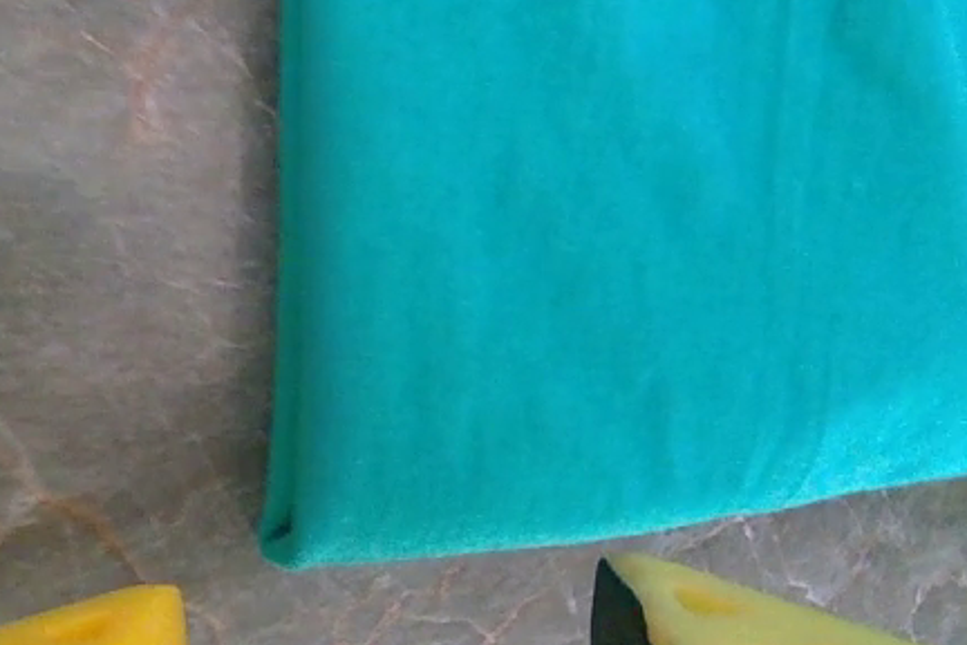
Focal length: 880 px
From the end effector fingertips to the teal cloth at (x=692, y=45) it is 11 centimeters.
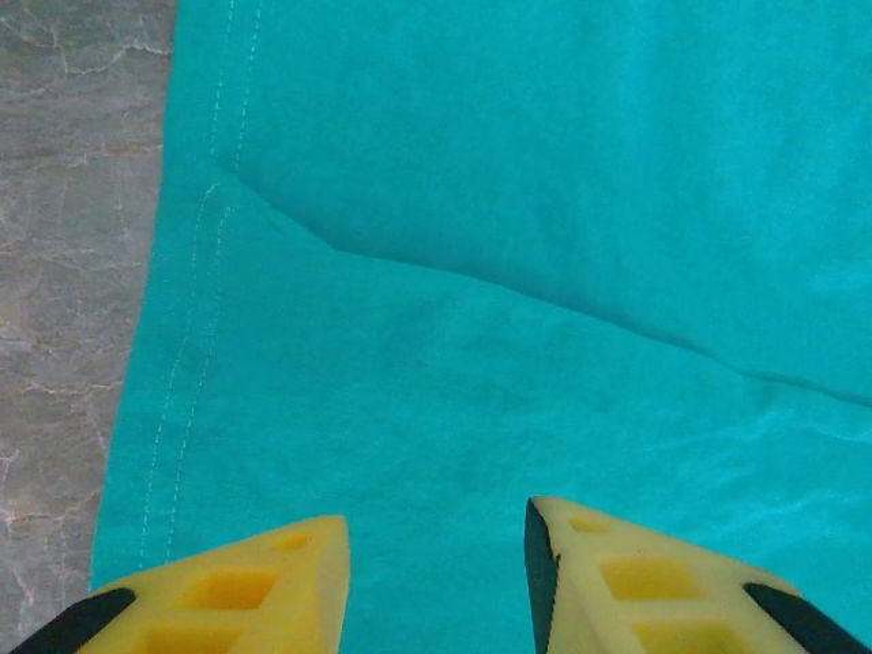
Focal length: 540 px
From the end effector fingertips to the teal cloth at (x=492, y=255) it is 7 centimeters.
